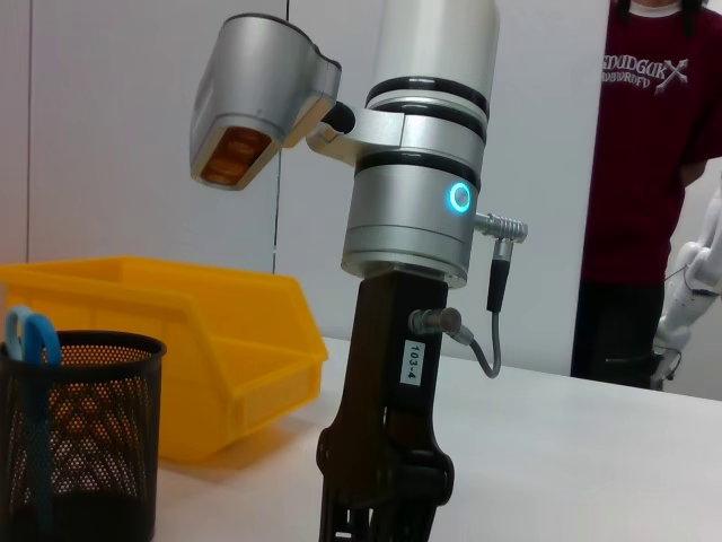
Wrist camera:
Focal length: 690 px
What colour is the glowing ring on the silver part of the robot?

Light blue

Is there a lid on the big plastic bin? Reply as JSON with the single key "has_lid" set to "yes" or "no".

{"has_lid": "no"}

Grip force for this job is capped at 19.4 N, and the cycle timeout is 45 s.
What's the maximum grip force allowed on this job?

19.4 N

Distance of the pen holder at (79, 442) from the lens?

33.2 centimetres

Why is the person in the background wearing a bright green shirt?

The person's shirt is actually dark red, not bright green.

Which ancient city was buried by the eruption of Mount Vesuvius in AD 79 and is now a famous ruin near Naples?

Pompeii

